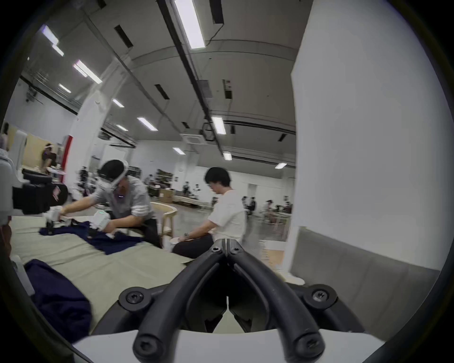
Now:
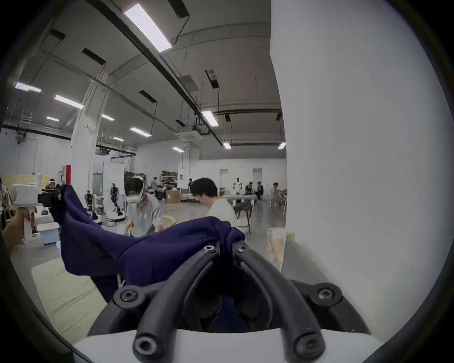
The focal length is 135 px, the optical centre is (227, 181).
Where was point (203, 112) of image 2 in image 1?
[213, 118]
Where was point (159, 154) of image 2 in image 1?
[159, 152]
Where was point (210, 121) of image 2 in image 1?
[217, 128]
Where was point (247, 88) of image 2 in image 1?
[258, 104]
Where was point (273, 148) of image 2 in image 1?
[271, 167]
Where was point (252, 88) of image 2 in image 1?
[263, 105]
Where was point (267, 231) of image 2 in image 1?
[260, 242]
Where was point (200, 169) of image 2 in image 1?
[196, 175]
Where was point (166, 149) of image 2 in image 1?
[166, 148]
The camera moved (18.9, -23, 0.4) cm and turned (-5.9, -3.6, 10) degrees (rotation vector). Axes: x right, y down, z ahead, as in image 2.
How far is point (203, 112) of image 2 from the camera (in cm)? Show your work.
Same point in image 1: (213, 118)
Lens distortion: too large to triangulate
Depth by eye ≈ 386.0 cm
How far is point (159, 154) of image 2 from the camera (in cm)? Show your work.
Same point in image 1: (159, 152)
Lens distortion: too large to triangulate
Depth by eye ≈ 938.2 cm
